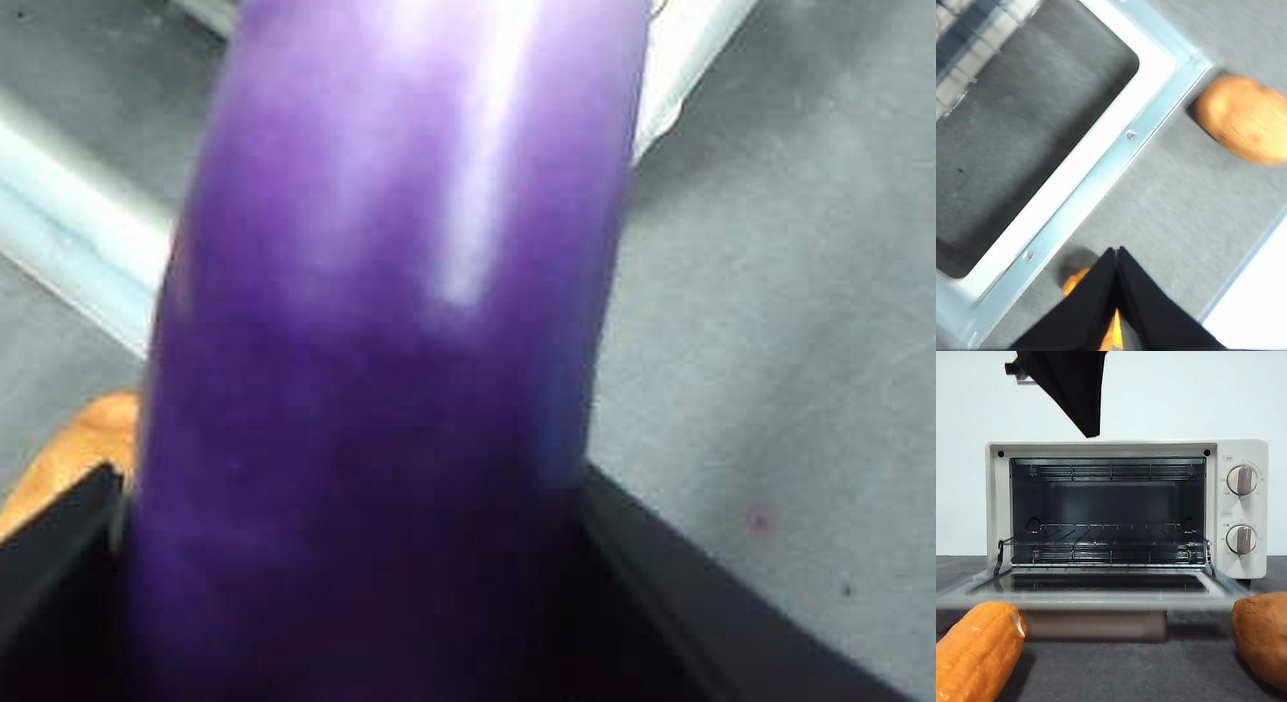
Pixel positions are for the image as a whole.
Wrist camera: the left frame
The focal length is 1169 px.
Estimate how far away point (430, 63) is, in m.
0.082
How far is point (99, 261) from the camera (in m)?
0.472
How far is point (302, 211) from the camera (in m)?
0.082
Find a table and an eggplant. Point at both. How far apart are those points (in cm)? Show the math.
Table: at (934, 325), depth: about 49.7 cm
Eggplant: at (414, 300), depth: about 8.2 cm
Offset in the image plane: about 25.2 cm
Depth offset = 49.7 - 8.2 = 41.5 cm
Total distance = sqrt(offset in the image plane^2 + depth offset^2) = sqrt(25.2^2 + 41.5^2) = 48.6 cm
